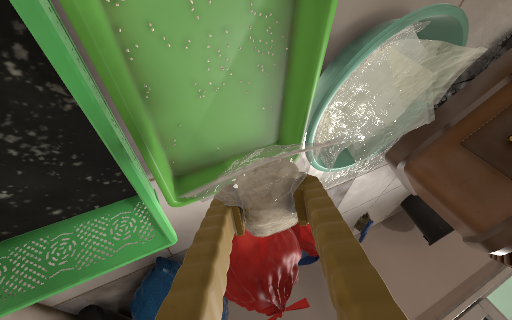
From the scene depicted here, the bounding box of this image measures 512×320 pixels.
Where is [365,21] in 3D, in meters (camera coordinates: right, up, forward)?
(0.158, 0.200, 0.336)

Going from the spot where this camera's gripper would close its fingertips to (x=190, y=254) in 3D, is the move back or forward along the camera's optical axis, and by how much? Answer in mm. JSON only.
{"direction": "back", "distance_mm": 104}

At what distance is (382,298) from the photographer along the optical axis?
77 mm

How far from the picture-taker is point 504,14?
1.591 ft

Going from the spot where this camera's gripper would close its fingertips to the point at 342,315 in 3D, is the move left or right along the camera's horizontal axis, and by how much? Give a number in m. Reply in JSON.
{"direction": "right", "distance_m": 0.018}

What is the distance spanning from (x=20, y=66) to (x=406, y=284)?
177.4 cm

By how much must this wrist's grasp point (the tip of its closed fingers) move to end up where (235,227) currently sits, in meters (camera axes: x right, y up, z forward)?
(-0.029, -0.019, -0.031)

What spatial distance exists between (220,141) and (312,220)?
254 millimetres

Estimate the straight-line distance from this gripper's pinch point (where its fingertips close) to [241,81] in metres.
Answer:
0.165

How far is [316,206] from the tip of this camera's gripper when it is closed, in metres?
0.078

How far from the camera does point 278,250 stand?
1.758 feet

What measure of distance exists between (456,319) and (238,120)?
1799 millimetres

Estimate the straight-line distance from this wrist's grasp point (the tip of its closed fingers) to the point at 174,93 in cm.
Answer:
17.0

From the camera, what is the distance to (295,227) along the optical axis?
0.643 meters

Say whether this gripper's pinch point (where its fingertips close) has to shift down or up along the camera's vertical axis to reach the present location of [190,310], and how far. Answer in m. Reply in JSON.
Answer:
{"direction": "down", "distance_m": 0.017}

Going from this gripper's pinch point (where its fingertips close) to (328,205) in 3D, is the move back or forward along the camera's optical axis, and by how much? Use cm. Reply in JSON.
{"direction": "back", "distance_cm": 7.4}

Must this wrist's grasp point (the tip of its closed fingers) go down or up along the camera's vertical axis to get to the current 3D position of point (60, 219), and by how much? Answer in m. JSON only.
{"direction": "down", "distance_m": 0.047}

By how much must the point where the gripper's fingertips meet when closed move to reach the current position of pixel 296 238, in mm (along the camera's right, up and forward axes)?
(100, -178, 413)

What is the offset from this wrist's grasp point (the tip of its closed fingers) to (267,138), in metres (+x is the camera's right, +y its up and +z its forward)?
(0.009, 0.078, 0.190)

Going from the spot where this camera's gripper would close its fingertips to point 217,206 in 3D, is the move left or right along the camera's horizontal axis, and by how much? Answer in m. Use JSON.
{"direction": "left", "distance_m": 0.044}
